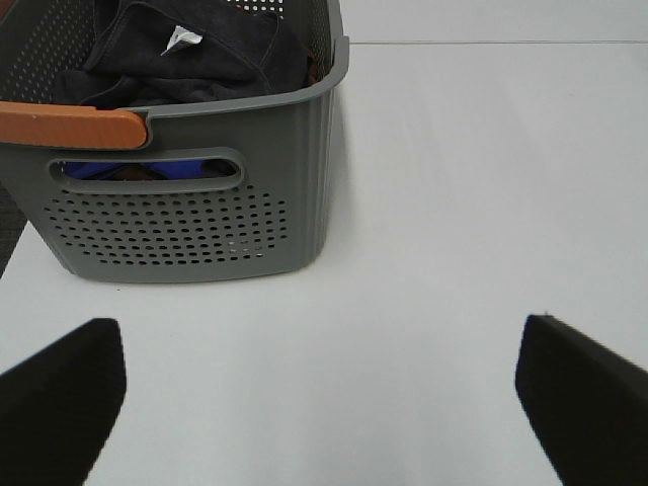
The distance from the camera to the dark towel at column 193, row 56 is 458 mm.
Along the camera's viewing axis, the surface at column 290, row 286 is 434 mm out.
A straight line from the orange handle at column 71, row 126 to the dark towel at column 193, row 56 would be 203 mm long.
Looking at the surface at column 75, row 255 and the orange handle at column 71, row 126, the camera sits closer to the orange handle at column 71, row 126.
The camera sees the grey perforated basket at column 183, row 217 at a depth of 362 mm.
The surface at column 233, row 49 lies at a distance from the grey perforated basket at column 183, row 217 of about 181 mm.
